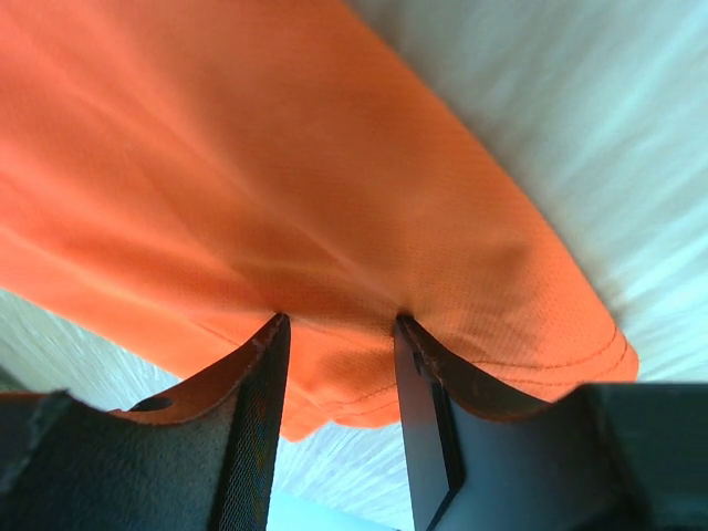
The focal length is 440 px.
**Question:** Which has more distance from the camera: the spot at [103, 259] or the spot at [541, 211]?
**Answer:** Given the spot at [541, 211] and the spot at [103, 259], the farther one from the lens is the spot at [103, 259].

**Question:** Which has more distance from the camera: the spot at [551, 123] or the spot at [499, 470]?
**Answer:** Given the spot at [499, 470] and the spot at [551, 123], the farther one from the lens is the spot at [551, 123].

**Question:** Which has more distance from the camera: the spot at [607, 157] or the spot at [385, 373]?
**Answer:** Given the spot at [385, 373] and the spot at [607, 157], the farther one from the lens is the spot at [385, 373].

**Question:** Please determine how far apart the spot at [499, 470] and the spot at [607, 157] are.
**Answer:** The real-world distance between the spot at [499, 470] and the spot at [607, 157] is approximately 2.5 inches.

